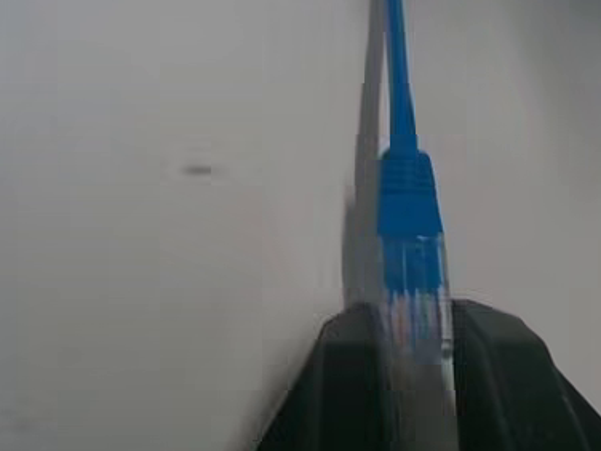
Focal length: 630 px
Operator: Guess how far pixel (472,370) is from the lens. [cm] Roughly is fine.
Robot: 8 cm
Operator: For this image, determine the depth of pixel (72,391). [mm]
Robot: 96 mm
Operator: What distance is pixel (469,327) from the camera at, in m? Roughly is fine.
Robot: 0.08 m
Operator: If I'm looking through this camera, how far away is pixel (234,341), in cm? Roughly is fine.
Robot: 11 cm
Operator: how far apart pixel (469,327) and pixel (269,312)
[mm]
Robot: 38 mm
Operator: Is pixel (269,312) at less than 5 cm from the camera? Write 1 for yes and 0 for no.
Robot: 0
